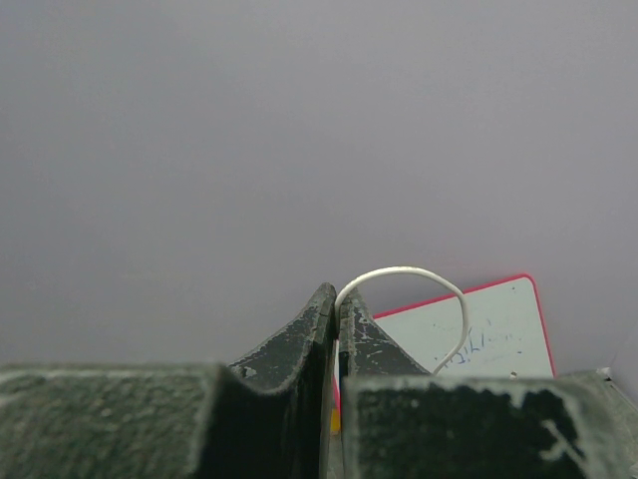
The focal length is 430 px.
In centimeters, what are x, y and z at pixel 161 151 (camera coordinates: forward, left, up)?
(51.8, 18.1, 10.3)

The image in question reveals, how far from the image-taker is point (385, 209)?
2.026 ft

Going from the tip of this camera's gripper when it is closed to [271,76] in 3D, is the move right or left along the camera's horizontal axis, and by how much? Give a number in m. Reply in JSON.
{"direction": "left", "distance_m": 0.061}

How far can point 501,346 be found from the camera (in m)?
0.706

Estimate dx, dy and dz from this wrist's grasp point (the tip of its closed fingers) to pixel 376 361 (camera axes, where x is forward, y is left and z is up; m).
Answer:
(-0.068, -0.003, -0.005)

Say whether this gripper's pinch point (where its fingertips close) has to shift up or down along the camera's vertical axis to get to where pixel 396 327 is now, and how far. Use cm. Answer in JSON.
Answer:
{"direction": "down", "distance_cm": 11.5}

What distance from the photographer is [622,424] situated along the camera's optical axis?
801 millimetres

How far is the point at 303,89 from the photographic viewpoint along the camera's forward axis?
51.2 cm

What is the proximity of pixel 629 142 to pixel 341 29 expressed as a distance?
501 millimetres

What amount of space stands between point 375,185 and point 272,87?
0.619 ft

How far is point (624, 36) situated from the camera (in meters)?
0.547

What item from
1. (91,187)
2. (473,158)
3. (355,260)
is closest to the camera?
(91,187)

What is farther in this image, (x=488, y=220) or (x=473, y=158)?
(x=488, y=220)

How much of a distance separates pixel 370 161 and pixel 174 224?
0.873ft

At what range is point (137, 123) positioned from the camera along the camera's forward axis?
498mm

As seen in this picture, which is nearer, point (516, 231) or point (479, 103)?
point (479, 103)

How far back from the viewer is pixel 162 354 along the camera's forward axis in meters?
0.659

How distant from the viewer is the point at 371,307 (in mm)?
698

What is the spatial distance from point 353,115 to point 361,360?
493 millimetres

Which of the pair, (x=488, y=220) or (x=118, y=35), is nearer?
(x=118, y=35)

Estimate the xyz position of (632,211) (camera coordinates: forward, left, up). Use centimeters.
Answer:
(71.7, -56.1, 5.1)

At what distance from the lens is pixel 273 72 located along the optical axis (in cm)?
49.7

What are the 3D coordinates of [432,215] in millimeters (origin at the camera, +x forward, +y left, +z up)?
(639, -172, 37)

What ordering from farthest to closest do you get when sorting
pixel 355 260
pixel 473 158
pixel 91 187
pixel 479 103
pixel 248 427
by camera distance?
pixel 355 260, pixel 473 158, pixel 479 103, pixel 91 187, pixel 248 427

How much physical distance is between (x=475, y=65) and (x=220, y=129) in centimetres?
32.8

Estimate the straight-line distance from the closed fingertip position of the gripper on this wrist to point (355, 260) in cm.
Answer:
50.5

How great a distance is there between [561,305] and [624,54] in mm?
463
